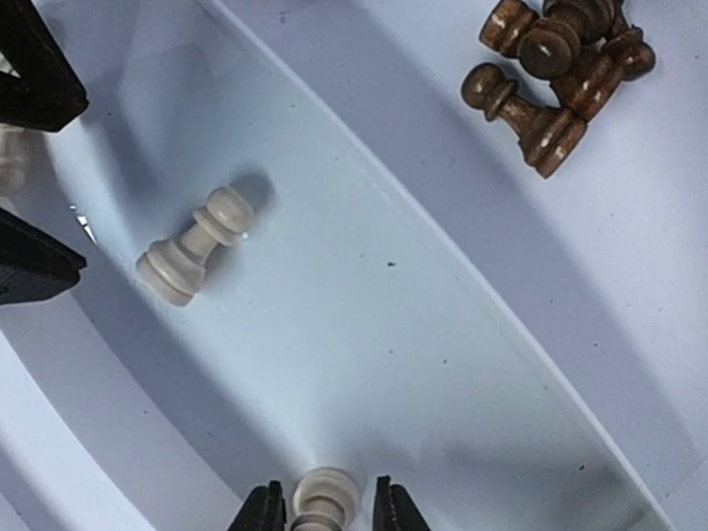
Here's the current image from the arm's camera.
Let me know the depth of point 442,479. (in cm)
Roughly 10.9 cm.
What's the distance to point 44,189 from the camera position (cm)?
11.5 cm, roughly.
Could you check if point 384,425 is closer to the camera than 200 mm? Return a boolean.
true
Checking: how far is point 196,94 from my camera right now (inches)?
Close to 4.3 in.
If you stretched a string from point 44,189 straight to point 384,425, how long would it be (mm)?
Roughly 110 mm.
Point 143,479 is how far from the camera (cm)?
That's 9.2 cm.
